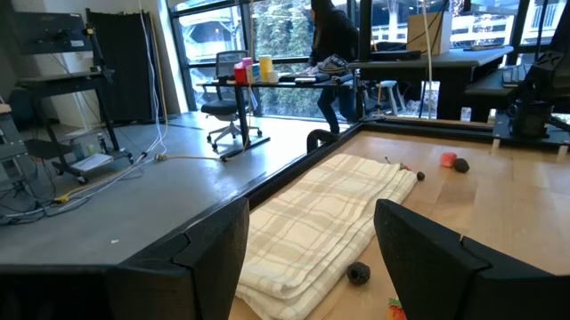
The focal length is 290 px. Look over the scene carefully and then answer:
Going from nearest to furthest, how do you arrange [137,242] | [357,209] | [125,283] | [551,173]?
[125,283] → [357,209] → [551,173] → [137,242]

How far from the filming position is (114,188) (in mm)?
2481

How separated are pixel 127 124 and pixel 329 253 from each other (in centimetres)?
496.8

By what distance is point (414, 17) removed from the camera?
3.839ft

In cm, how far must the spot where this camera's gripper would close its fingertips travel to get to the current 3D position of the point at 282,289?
18.5

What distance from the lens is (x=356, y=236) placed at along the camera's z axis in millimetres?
333

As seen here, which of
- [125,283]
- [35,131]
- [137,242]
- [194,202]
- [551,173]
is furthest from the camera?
[35,131]

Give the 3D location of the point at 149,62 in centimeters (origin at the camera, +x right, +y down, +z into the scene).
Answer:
(-180.8, -131.1, 373.8)

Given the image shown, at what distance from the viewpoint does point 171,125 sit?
14.007ft

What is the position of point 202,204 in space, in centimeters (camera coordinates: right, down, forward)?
(-62.8, 30.4, 212.7)

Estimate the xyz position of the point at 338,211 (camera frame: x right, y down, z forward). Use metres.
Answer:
(0.067, 0.063, 0.374)

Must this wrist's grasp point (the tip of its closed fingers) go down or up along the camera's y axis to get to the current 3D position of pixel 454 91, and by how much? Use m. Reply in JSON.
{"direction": "up", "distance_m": 0.260}

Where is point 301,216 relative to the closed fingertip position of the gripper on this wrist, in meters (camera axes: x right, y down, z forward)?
(0.008, 0.049, 0.259)

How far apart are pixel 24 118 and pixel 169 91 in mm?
1736

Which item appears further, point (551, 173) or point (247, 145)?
point (247, 145)

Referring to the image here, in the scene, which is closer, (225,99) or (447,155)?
(447,155)

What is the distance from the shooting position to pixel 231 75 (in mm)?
3170

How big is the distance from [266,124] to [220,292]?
3.924 m

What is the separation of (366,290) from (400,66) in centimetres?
95.3

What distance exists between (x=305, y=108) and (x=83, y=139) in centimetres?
261.6

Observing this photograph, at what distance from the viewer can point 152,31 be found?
151.09 inches

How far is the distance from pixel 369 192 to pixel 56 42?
3.429 meters

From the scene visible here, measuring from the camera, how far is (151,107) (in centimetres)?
392.1

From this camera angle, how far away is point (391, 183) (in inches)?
16.84

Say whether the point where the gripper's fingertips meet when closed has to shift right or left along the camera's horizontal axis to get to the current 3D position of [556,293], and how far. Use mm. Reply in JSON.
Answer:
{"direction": "right", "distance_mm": 29}

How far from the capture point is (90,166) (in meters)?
2.698

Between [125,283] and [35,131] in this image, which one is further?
[35,131]
